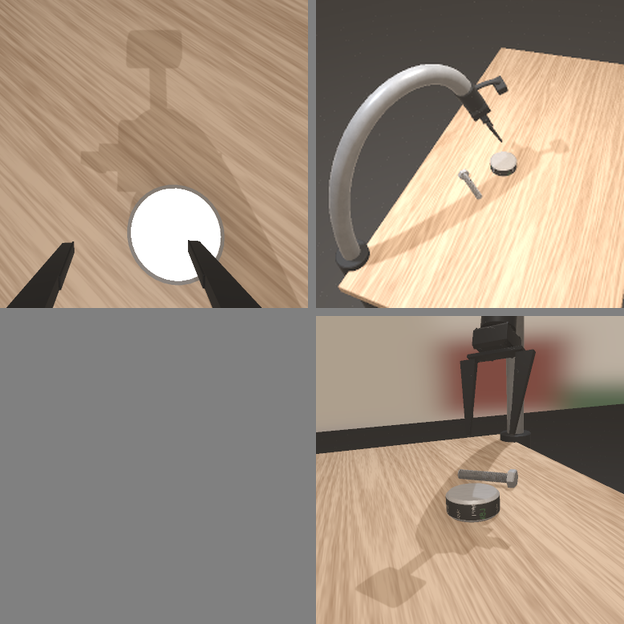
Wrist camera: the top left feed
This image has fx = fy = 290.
<question>Could you tell me how far apart the can at (171, 231) and pixel (102, 167) really are? Reply in plain English.</question>
<answer>Around 102 mm, point to point.</answer>
<question>Which is closer to where the photo was taken from, pixel (93, 86) or pixel (175, 282)? Reply in plain English.</question>
<answer>It's pixel (175, 282).</answer>
<question>Would you say pixel (40, 143) or the can at (171, 231) is farther from the camera? Reply in plain English.</question>
<answer>pixel (40, 143)</answer>
<question>what is distance between pixel (122, 242) and pixel (159, 207)
Reply in plain English.</question>
<answer>I get 60 mm.</answer>
<question>Tell me which of pixel (159, 207) and pixel (102, 167) is more distant from the lens. Reply in plain English.</question>
<answer>Pixel (102, 167), by depth.</answer>
